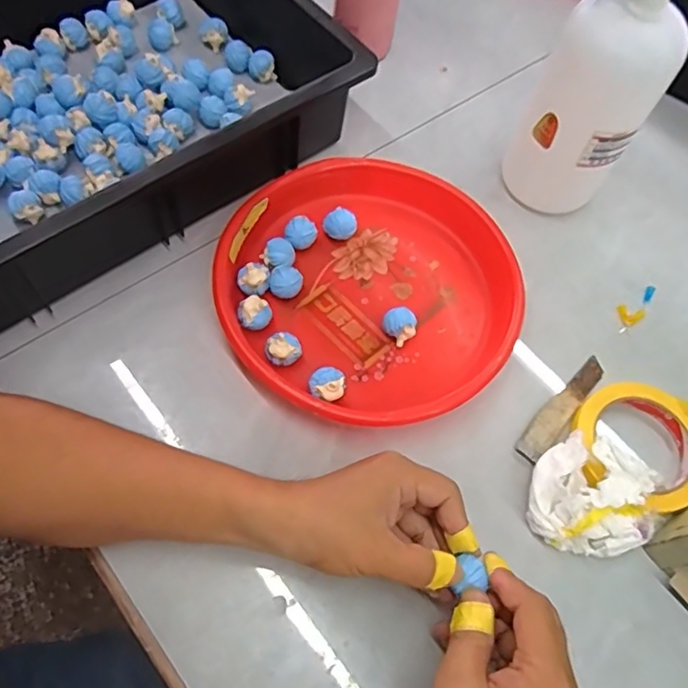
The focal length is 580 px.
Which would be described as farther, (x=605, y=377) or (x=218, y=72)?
(x=218, y=72)

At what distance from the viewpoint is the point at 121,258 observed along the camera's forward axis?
1.651 ft

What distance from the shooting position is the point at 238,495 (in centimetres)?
35.1

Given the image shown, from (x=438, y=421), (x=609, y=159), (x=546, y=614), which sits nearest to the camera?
(x=546, y=614)

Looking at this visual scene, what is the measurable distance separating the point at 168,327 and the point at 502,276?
28.7 centimetres

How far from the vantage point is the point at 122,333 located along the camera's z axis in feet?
1.572

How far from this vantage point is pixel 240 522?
0.350 metres

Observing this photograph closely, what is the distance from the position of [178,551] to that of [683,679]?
0.364 metres

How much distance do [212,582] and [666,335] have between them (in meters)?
0.436

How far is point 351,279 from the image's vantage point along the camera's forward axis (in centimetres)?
52.2

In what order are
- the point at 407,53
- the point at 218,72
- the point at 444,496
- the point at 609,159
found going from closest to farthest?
the point at 444,496 → the point at 609,159 → the point at 218,72 → the point at 407,53

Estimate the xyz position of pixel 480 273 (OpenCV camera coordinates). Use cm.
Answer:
(11.9, -6.1, 52.0)

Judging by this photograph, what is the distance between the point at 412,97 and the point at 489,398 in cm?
34.9

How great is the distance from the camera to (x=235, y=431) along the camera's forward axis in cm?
44.6

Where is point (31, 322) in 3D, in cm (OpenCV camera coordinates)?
(-25.6, -1.7, 46.9)

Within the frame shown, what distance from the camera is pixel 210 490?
0.353 metres

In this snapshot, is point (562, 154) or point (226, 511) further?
point (562, 154)

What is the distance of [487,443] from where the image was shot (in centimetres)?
46.1

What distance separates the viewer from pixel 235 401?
1.497 feet

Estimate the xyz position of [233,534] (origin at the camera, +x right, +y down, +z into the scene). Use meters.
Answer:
(-0.070, 0.120, 0.355)

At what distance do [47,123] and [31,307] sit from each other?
16.9 cm

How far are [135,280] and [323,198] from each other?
0.185m

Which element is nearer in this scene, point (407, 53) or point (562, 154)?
point (562, 154)
